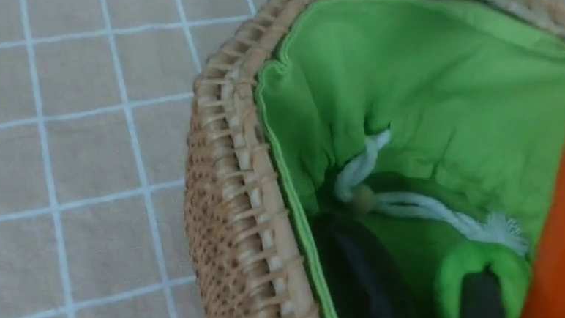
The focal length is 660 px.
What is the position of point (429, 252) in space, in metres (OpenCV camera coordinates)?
(0.069, 0.044, 0.308)

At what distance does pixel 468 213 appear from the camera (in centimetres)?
31.5

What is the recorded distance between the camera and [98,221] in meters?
0.335

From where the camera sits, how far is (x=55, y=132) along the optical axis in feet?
1.174

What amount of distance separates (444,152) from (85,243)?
6.88 inches

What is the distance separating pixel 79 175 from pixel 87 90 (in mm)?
53

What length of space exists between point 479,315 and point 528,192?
21.3 centimetres

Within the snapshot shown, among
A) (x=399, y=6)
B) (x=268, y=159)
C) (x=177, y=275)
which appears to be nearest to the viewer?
(x=268, y=159)

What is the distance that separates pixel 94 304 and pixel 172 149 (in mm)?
89

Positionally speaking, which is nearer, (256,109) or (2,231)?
(256,109)

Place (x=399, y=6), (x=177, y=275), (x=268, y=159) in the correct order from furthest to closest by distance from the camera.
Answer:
(x=177, y=275)
(x=399, y=6)
(x=268, y=159)

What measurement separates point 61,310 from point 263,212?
0.495 feet

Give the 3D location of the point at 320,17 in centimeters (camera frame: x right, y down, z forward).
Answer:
(1.4, -5.3, 24.9)

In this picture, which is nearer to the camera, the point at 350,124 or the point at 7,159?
the point at 350,124

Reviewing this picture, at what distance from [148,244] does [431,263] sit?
0.445 feet

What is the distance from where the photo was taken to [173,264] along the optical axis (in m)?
0.326

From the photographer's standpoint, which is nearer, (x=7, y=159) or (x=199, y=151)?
(x=199, y=151)

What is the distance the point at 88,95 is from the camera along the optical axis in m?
0.372

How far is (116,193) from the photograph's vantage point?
34.3 cm

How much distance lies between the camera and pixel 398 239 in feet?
1.017

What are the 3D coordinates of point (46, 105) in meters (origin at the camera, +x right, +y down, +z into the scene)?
(-0.121, -0.028, 0.366)

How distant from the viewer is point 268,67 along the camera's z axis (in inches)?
9.01

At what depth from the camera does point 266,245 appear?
0.198m
